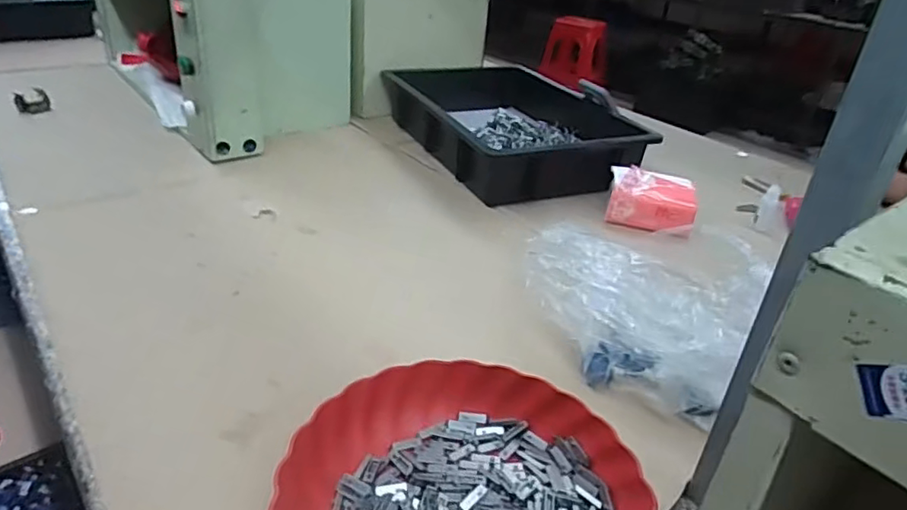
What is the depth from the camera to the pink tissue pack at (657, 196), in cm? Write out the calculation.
Edges: (610, 191), (697, 209)
Physical span parallel to the image plane: about 12.8 cm
Apparent span = sqrt((697 - 610)^2 + (209 - 191)^2) = 89 px
Focal length: about 590 px
Depth = focal length * physical span / apparent span = 590 * 12.8 / 89 = 84.9 cm
